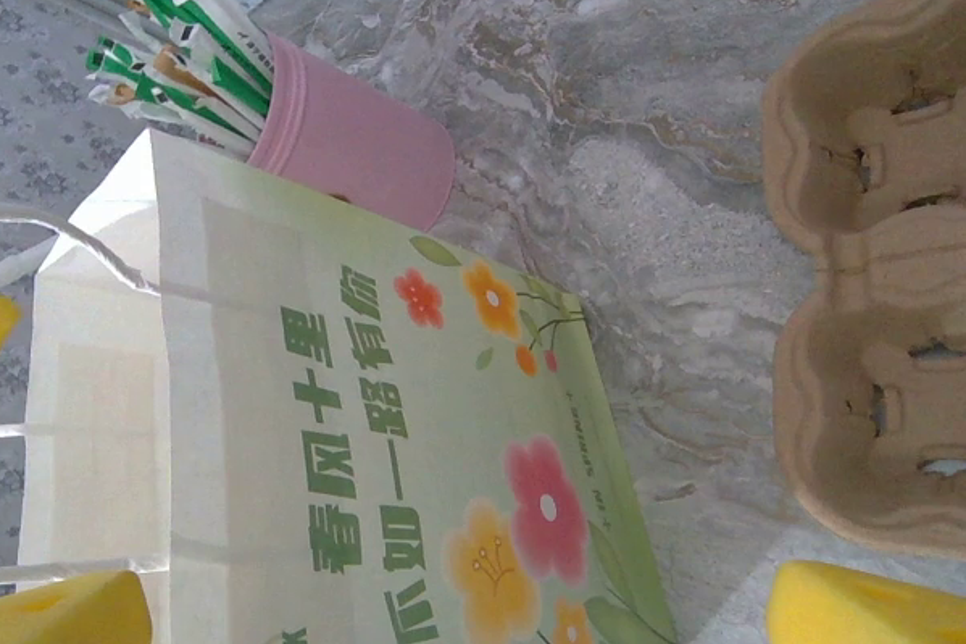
Query: Which way should you move, and how far in each direction, so you point directly at the brown cup carrier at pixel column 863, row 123 in centimetres? Answer in a sentence.
Result: To face the brown cup carrier head-on, the hand should translate 18.4cm to the right and 4.8cm up.
Query: Give me the fingertip distance to the bag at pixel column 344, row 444. In centimetres, please. Answer in a sentence.
Result: The straight-line distance between the gripper tips and the bag is 11.6cm.
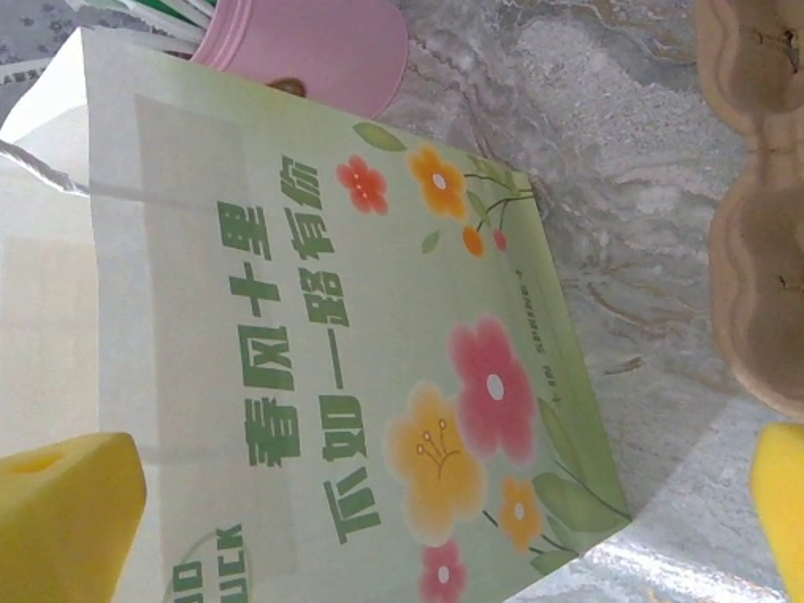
Query: Give me the fingertip distance to the bag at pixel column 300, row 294. In centimetres, please. Answer in a sentence.
Result: The straight-line distance between the gripper tips and the bag is 13.3cm.
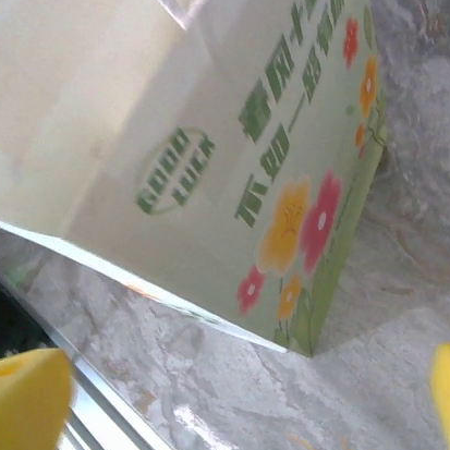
Query: Give me the fingertip distance to the white bag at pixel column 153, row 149. In centimetres, please. Answer in a sentence.
Result: The straight-line distance between the gripper tips and the white bag is 6.7cm.
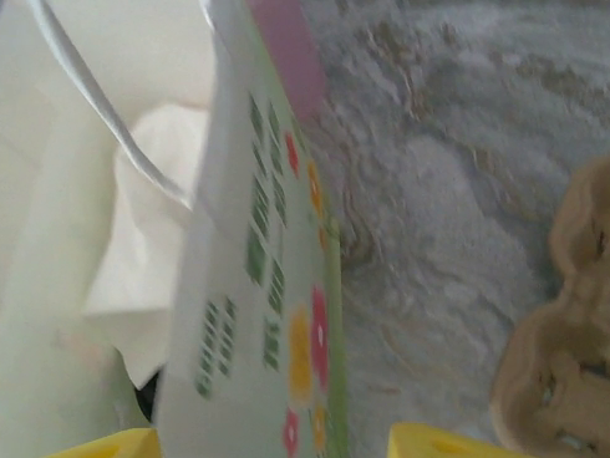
Query: Give me the fingertip distance to the brown cup carrier. In centimetres, please. Answer in a sentence.
Result: The straight-line distance between the gripper tips and the brown cup carrier is 28.7cm.
